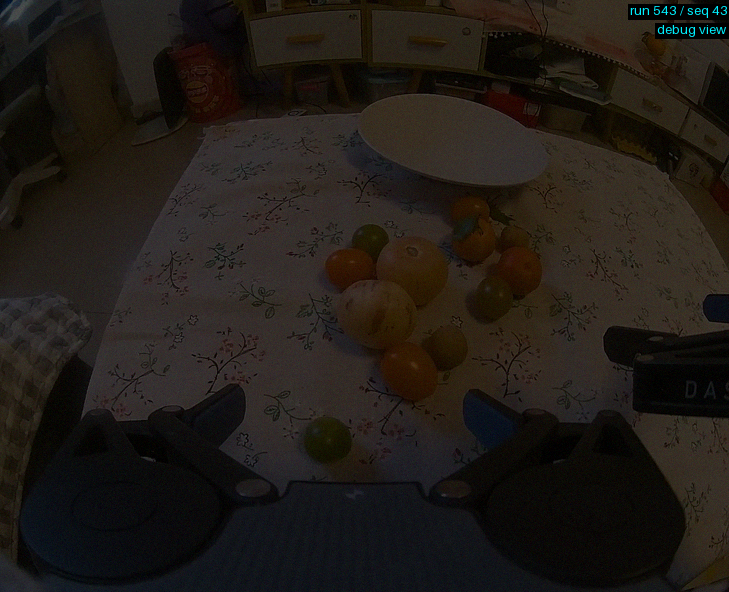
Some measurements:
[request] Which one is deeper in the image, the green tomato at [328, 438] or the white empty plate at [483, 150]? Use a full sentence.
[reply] When the white empty plate at [483, 150] and the green tomato at [328, 438] are compared by camera distance, the farther is the white empty plate.
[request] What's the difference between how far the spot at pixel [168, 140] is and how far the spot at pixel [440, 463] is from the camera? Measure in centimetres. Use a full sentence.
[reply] The depth gap between the spot at pixel [440, 463] and the farther spot at pixel [168, 140] is 88.7 cm.
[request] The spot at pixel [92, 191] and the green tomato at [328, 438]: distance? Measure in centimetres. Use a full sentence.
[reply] The distance from the spot at pixel [92, 191] to the green tomato at [328, 438] is 137.2 cm.
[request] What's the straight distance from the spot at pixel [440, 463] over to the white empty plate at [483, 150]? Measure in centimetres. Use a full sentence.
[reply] Measured point to point, the spot at pixel [440, 463] and the white empty plate at [483, 150] are 33.9 cm apart.
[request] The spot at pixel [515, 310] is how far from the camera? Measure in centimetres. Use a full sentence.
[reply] From the lens, the spot at pixel [515, 310] is about 24.4 cm away.
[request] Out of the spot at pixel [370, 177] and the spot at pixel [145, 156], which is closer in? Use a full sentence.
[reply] The spot at pixel [370, 177] and the spot at pixel [145, 156] differ in depth, and the closer of them is the spot at pixel [370, 177].
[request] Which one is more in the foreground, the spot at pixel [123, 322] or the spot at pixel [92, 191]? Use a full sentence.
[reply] The nearer to the camera, of the spot at pixel [123, 322] and the spot at pixel [92, 191], is the spot at pixel [123, 322].
